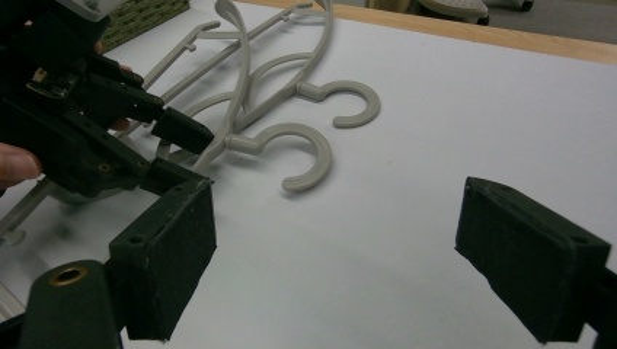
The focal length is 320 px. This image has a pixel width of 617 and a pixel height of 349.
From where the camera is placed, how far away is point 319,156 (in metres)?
0.25

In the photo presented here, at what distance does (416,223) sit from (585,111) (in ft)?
0.64

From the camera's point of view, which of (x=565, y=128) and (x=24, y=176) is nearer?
(x=24, y=176)

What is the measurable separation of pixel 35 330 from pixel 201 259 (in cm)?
4.3

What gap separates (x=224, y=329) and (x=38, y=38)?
17.6 cm

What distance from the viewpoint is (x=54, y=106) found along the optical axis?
159 millimetres

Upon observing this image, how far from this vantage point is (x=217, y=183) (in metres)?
0.24

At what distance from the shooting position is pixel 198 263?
87 mm

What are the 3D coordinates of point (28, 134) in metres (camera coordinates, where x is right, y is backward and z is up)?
(-0.133, -0.149, 0.019)

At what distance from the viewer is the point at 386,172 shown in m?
0.24

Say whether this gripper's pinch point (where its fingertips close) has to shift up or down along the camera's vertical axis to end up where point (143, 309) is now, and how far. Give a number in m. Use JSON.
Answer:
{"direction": "down", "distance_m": 0.022}

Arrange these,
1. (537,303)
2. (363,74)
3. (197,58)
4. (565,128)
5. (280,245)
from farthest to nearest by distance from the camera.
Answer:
1. (197,58)
2. (363,74)
3. (565,128)
4. (280,245)
5. (537,303)

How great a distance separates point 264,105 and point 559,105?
10.26 inches

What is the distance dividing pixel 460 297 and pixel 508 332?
0.03 m

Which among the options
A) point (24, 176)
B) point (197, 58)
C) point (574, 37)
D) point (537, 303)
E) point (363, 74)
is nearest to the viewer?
point (537, 303)

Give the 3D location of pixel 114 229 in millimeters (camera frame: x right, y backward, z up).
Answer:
(-138, -224, -39)

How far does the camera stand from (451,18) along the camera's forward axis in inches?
65.92

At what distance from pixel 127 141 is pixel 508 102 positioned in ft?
1.13

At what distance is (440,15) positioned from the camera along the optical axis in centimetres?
170.7

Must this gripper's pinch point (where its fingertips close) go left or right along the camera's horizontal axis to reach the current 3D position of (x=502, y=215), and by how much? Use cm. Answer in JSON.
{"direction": "right", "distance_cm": 4.2}

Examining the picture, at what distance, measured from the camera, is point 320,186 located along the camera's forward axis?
235 millimetres

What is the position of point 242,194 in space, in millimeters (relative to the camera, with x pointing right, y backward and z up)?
(-49, -236, -15)

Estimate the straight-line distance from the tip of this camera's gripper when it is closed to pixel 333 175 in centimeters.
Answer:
12.9

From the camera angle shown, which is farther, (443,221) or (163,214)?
(443,221)

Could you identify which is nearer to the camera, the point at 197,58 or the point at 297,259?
the point at 297,259

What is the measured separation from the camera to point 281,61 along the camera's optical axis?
0.34 metres

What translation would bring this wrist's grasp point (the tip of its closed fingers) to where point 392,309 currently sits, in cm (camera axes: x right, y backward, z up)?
(3.7, -6.0, -6.7)
